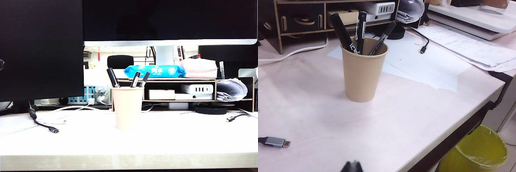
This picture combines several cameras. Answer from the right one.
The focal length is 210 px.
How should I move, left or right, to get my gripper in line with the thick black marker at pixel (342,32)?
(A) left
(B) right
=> A
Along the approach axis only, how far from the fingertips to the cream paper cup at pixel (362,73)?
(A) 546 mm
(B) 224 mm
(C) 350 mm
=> B
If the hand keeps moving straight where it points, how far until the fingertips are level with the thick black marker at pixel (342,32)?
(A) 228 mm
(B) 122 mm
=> A
